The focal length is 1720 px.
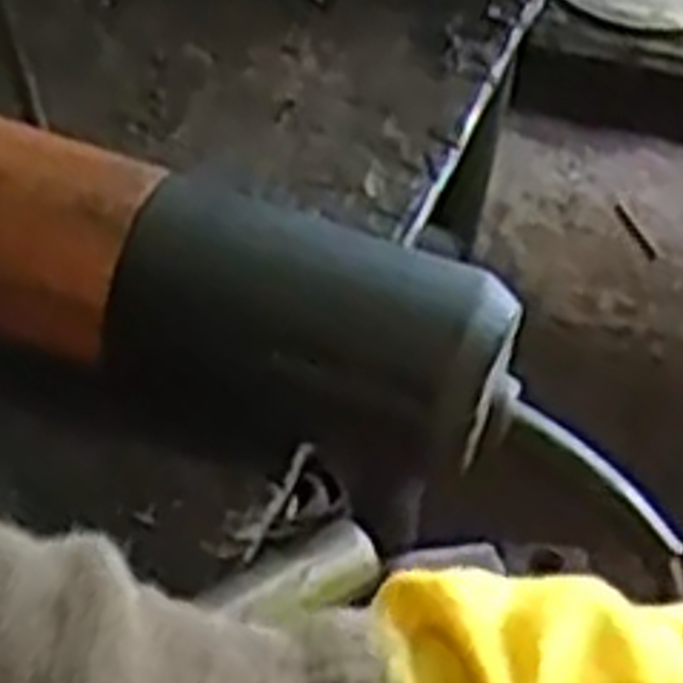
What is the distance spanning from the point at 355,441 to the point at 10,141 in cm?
12.8

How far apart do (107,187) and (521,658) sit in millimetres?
231

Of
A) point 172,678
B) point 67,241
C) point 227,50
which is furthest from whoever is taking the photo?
point 227,50

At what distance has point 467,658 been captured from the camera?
0.28 metres

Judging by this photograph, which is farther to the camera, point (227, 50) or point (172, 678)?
point (227, 50)

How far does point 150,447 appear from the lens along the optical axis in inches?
19.62

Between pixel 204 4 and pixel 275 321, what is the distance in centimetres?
18.9

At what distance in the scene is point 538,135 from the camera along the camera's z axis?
5.942 ft

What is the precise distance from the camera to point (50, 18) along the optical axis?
0.60 meters

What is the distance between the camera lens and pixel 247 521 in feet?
1.58

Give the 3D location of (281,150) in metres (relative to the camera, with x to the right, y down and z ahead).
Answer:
(-0.020, -0.064, 0.583)

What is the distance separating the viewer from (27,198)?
1.543 feet

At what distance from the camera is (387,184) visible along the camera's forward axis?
0.57 metres

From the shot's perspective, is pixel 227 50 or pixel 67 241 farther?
pixel 227 50

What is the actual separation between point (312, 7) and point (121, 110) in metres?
0.09

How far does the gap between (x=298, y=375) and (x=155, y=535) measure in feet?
0.21

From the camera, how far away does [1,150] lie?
478mm

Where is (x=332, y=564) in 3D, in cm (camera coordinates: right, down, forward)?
(-0.2, 5.8, 44.9)

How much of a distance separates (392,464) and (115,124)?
17.6 centimetres

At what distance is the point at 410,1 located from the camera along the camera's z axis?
0.63 m

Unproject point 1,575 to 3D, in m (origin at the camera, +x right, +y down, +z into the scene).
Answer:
(-0.051, 0.035, 0.256)

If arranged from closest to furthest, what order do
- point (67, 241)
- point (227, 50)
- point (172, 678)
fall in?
point (172, 678) < point (67, 241) < point (227, 50)
